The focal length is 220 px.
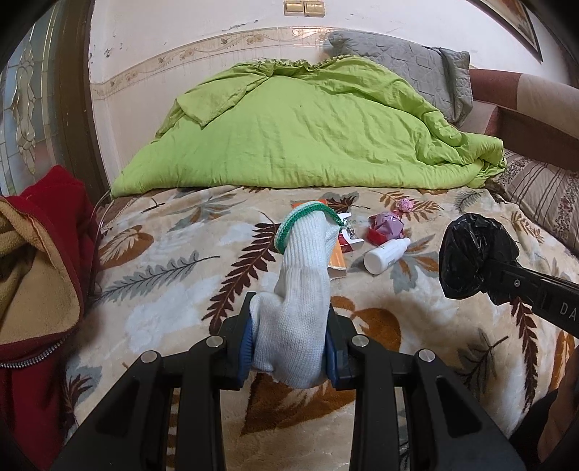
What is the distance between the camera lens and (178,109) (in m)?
0.56

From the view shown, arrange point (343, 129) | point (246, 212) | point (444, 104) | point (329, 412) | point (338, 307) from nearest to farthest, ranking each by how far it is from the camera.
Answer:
point (329, 412), point (338, 307), point (246, 212), point (343, 129), point (444, 104)

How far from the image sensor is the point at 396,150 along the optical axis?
55.2 centimetres

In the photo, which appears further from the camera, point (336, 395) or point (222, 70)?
point (222, 70)

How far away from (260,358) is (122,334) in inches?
7.86

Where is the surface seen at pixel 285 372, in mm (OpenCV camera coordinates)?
(-1, 54, 79)

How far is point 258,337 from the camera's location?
0.288 ft

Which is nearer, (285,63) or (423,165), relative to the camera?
(423,165)

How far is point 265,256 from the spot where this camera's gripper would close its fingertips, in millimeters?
167

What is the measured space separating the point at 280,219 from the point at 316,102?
43.6 cm

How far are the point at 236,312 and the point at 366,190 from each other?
1.307ft

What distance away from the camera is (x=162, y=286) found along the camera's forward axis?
9.75 inches

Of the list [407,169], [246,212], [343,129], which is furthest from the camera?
[343,129]

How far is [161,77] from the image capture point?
64.8 centimetres

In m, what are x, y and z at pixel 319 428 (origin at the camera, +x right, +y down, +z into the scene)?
(0.022, 0.132, 0.115)

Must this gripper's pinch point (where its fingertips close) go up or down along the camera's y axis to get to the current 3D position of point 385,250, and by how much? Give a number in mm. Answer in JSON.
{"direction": "up", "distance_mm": 24}

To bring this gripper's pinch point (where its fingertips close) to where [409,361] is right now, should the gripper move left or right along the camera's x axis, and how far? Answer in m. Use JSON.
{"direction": "right", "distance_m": 0.046}

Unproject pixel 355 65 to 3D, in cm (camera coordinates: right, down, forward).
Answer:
(23.8, -61.8, 57.4)

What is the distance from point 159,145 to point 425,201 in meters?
0.69

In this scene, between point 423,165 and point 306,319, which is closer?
point 306,319

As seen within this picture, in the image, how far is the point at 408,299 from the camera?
8.37 inches

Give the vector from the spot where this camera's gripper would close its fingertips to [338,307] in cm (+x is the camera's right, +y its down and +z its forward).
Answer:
(5.2, 3.3, 8.6)

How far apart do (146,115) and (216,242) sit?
2.907ft

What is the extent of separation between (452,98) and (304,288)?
1.08 m

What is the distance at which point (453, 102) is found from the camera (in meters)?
0.62

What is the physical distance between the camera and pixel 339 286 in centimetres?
24.4

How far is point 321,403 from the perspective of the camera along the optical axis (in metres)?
0.13
